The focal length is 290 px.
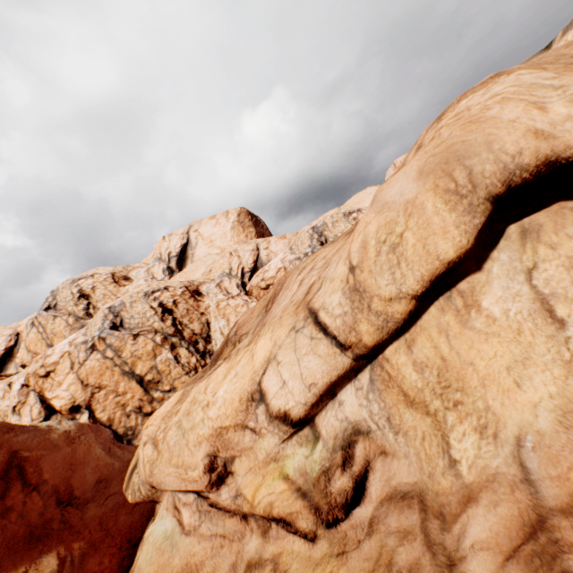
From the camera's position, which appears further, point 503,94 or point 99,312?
point 99,312

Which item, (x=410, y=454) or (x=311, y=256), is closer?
(x=410, y=454)

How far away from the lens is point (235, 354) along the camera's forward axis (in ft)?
26.2

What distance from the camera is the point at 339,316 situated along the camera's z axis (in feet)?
21.9

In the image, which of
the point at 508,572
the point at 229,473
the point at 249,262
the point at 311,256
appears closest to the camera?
the point at 508,572

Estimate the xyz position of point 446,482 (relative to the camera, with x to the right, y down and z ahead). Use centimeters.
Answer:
(288, 352, 516)

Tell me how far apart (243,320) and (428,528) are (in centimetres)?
831

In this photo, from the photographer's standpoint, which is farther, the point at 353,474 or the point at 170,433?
the point at 170,433

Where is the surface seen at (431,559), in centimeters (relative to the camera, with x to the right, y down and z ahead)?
(274, 517, 544)

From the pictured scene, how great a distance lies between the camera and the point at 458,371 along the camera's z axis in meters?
5.38

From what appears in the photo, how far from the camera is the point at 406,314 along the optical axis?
6.02m

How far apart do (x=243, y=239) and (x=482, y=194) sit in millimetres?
69065

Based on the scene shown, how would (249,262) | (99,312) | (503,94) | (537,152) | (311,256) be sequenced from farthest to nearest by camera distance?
(249,262), (99,312), (311,256), (503,94), (537,152)

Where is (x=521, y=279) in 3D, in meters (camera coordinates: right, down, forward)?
(4.46, -0.13, 5.44)

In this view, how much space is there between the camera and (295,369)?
6.93m

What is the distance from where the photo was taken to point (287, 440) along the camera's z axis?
23.0 ft

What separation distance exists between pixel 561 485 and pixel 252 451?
583 centimetres

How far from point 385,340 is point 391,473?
2802 mm

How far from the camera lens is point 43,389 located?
104 feet

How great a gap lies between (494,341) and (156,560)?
10633mm

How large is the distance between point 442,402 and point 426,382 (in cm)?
45

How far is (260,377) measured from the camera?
716 cm

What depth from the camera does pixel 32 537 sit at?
10266mm
